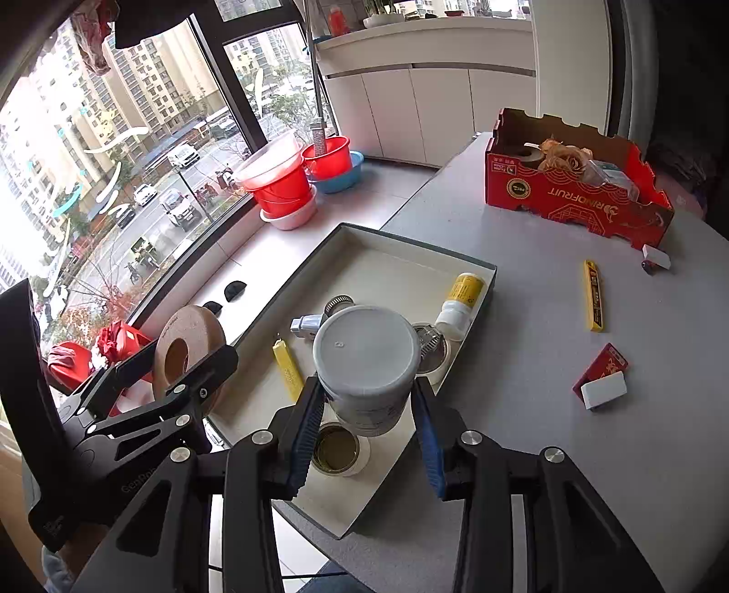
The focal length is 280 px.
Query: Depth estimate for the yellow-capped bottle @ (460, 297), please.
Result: 24.7 centimeters
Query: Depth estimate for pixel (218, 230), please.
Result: 129.7 centimeters
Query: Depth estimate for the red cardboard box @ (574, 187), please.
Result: 26.1 centimeters
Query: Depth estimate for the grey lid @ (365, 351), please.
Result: 9.8 centimeters
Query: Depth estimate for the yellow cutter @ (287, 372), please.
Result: 27.1 centimeters
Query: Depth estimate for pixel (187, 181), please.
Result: 112.9 centimeters
